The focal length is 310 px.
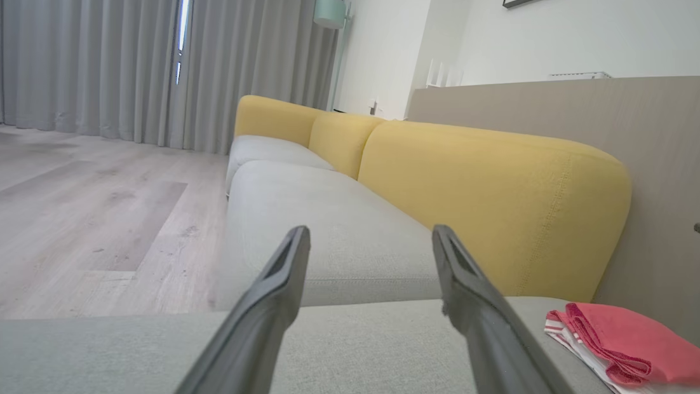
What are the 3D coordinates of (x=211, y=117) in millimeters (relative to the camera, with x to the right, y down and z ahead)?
(-1421, -815, 3305)

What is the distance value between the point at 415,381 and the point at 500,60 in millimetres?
1729

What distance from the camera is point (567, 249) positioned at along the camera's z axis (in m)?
0.664

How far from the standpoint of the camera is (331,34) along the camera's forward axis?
349.2 cm

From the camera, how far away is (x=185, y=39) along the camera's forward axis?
3.068 meters

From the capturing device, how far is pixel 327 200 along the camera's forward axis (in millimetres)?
917

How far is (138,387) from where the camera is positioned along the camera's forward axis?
22.7cm

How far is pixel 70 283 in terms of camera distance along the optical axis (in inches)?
35.38

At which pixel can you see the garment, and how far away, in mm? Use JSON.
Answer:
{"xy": [634, 350], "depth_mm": 311}

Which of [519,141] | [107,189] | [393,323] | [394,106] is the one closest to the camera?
[393,323]

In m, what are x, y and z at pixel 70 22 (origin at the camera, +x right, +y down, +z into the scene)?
(-2.410, -1.508, 2.738)

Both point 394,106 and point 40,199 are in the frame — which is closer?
point 40,199

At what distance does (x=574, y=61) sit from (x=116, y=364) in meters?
1.595

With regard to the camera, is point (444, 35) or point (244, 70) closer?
point (444, 35)

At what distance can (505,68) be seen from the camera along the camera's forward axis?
153.7cm

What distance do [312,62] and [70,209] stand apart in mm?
2735

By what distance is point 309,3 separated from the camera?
3334 millimetres

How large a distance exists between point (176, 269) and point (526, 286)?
107.6 cm
